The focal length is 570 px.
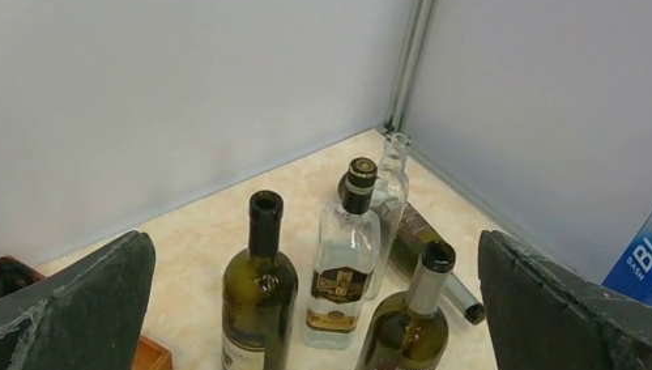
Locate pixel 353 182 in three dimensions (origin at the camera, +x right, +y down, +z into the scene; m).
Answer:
(0.027, -0.003, 0.560)

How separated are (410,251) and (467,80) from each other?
0.345 m

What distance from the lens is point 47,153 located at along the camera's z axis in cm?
68.3

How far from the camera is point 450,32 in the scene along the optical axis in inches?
37.74

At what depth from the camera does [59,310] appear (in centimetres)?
9.4

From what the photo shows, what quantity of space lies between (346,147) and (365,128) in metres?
0.079

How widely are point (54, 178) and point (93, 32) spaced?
20.2 centimetres

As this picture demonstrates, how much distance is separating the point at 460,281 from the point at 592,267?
233 mm

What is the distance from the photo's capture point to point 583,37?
2.572 ft

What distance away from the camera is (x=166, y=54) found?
712 millimetres

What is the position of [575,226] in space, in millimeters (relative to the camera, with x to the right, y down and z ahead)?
(396, 66, 904)

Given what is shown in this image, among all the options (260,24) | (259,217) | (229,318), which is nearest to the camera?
(259,217)

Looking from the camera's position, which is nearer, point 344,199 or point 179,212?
point 344,199

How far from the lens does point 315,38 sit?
0.868 metres

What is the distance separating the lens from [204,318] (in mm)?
731

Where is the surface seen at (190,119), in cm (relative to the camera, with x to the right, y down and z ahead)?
(-19.5, -9.4, 80.2)

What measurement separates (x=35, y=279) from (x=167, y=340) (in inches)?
6.90

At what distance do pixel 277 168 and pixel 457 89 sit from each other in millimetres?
343

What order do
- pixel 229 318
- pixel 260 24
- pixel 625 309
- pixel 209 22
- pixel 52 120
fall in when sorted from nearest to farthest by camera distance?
pixel 625 309, pixel 229 318, pixel 52 120, pixel 209 22, pixel 260 24

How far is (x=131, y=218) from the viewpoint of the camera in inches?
33.00

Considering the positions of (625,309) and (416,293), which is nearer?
(625,309)

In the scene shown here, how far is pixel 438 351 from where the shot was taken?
52.8cm

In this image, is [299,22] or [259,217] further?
[299,22]
